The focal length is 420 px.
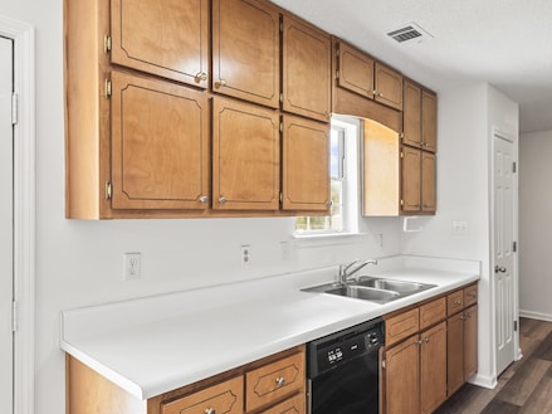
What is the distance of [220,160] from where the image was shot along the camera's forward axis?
1.83m

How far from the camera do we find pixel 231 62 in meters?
1.89

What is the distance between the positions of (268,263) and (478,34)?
182 cm

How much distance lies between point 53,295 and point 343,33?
6.76ft

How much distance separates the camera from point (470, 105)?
3630mm

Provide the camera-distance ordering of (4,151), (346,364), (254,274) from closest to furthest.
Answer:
(4,151)
(346,364)
(254,274)

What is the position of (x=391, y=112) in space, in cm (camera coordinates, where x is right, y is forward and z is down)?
(82, 311, -67)

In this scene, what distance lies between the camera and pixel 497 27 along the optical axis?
2502mm

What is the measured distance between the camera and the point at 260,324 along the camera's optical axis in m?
1.87

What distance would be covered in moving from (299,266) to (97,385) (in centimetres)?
153

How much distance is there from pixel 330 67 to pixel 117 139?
1.45 m

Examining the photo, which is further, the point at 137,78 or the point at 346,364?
the point at 346,364

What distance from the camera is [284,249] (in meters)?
2.62

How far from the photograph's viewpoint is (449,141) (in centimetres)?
376

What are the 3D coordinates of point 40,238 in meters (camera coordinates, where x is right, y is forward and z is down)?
(-0.91, 1.54, 0.12)

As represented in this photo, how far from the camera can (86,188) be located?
1.50 m

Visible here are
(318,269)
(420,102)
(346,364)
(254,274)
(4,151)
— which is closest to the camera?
(4,151)

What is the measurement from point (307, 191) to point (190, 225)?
664 millimetres

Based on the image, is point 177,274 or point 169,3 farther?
point 177,274

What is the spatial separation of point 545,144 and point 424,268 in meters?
2.97

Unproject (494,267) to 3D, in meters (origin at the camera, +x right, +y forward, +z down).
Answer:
(1.77, 3.58, 0.50)

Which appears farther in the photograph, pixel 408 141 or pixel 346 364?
pixel 408 141

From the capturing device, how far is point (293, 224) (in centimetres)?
270
